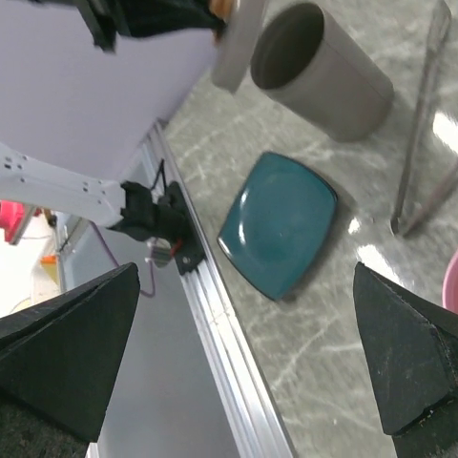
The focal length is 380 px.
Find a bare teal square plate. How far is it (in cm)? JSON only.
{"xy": [281, 217], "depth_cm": 54.4}
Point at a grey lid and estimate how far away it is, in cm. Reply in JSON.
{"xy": [236, 50], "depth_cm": 29.3}
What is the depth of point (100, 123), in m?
0.833
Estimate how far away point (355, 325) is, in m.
0.451
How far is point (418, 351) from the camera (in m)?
0.088
